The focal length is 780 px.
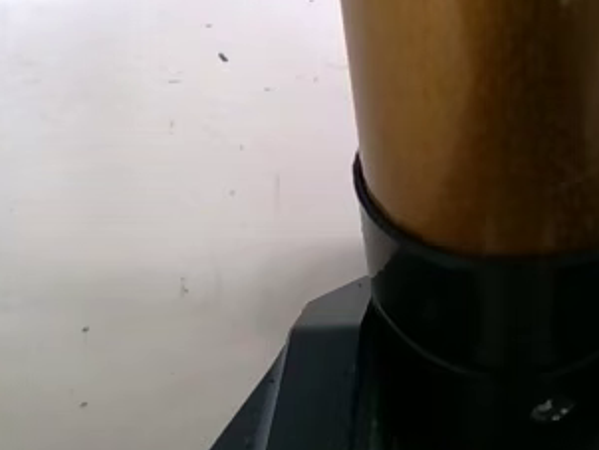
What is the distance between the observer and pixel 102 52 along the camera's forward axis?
0.17 meters

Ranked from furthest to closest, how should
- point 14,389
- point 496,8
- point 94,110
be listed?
point 94,110 → point 14,389 → point 496,8

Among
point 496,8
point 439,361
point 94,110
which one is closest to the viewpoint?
point 496,8

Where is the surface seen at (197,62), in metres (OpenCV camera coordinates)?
(-0.020, -0.034, 0.164)

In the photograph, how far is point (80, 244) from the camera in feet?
0.42

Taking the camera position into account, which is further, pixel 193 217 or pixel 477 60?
pixel 193 217

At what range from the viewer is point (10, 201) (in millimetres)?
138

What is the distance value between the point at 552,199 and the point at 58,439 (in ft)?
0.24

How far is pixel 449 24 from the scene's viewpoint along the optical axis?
5.4cm

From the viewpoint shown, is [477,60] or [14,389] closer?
[477,60]

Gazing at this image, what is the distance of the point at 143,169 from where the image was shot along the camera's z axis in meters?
0.14

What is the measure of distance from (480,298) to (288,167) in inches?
2.95

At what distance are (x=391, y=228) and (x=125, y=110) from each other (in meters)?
0.10

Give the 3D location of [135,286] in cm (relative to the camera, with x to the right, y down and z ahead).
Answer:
(-2.4, 0.9, 12.1)

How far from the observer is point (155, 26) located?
17.6cm

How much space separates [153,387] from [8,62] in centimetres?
9.1

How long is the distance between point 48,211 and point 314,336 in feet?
0.25

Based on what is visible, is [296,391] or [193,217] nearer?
[296,391]

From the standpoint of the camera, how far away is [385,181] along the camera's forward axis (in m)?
0.07

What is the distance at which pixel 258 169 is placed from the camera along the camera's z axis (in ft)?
0.45

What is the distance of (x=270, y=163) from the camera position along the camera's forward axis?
5.42 inches

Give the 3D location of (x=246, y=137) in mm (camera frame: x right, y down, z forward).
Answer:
(-9, -16, 144)

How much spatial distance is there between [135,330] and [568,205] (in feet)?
0.24
